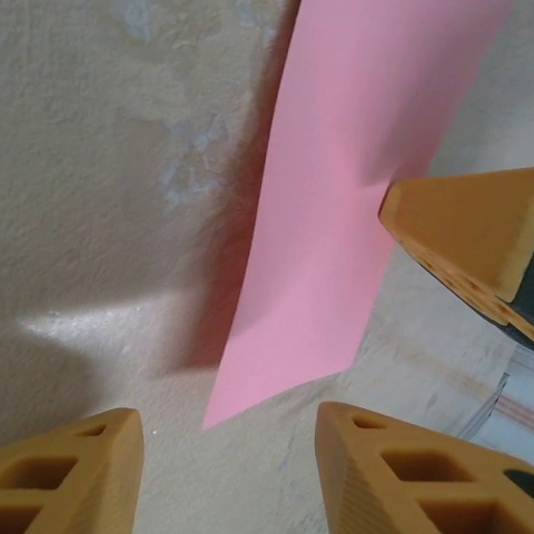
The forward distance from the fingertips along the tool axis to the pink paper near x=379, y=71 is 6.5 cm.
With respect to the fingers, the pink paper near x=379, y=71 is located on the right.
